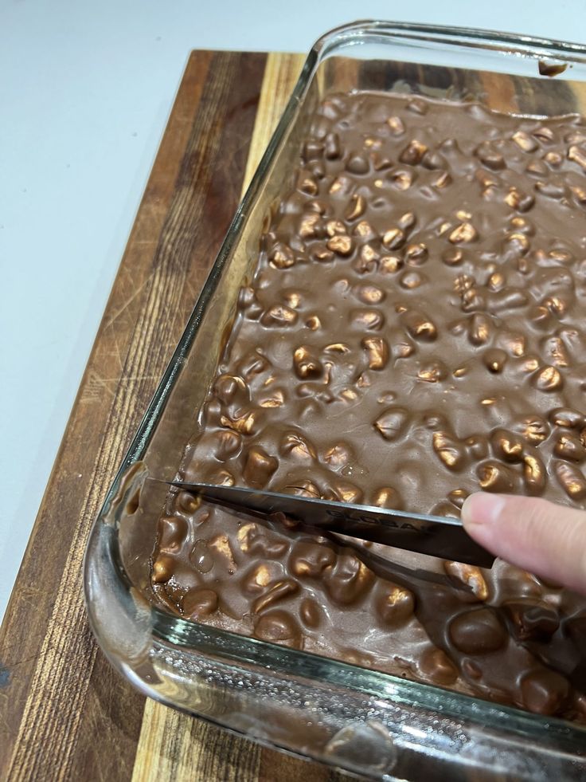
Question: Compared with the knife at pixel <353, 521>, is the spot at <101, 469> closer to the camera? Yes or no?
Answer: no

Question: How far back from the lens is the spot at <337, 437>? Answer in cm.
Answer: 38.1 cm

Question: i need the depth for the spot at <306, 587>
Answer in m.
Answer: 0.348 m

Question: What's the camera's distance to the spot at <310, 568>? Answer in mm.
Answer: 347 mm

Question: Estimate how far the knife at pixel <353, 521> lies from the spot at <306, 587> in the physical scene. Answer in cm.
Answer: 2.8 cm

